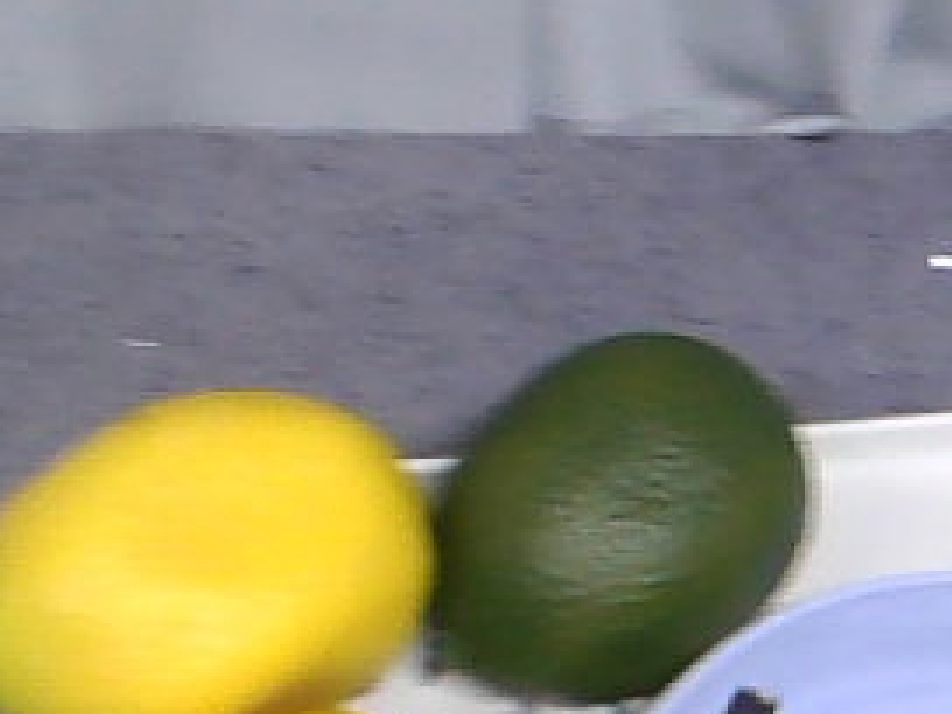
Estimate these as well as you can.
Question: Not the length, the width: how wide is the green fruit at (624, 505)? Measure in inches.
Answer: roughly 2.8 inches

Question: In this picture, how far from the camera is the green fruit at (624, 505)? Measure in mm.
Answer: roughly 322 millimetres

